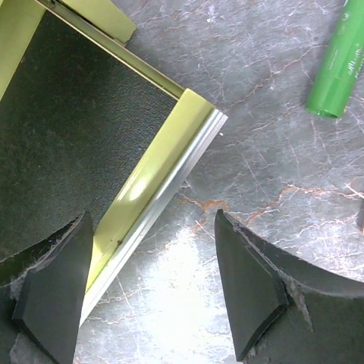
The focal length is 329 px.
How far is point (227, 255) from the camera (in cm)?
12.4
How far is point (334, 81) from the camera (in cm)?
16.6
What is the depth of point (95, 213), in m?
0.220
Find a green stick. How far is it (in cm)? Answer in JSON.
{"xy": [341, 57], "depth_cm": 16.4}
